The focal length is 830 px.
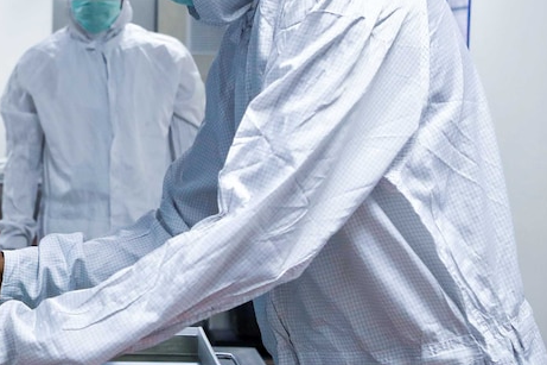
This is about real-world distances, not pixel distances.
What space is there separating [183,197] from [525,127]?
1401mm

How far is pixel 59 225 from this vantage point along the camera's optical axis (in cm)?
277

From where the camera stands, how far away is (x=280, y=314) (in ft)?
3.54

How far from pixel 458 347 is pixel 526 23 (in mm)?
1570

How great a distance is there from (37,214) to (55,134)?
0.36m

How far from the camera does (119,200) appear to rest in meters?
2.75

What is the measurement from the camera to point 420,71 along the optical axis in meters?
0.94

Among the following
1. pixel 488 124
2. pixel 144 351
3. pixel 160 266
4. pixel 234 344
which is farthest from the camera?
pixel 234 344

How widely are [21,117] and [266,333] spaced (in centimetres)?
182

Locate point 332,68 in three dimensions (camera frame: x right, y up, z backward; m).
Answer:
(0.06, 0.12, -0.87)

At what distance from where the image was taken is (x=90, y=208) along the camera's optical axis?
2.75m

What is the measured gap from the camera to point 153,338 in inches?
33.9

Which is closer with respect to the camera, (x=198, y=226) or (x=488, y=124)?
(x=198, y=226)

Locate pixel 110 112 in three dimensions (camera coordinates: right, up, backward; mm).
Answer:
(-553, 238, -2787)

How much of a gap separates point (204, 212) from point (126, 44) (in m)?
1.72

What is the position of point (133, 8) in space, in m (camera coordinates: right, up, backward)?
(-0.66, 0.81, -3.82)

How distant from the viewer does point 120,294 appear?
842mm

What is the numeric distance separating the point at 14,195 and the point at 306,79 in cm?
205

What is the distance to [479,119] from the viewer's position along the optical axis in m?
1.08

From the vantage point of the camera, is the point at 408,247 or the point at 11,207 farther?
the point at 11,207

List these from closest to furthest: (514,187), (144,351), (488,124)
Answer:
(488,124)
(144,351)
(514,187)

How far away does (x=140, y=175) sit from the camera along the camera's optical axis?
2.75 metres

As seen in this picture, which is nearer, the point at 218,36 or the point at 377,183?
the point at 377,183
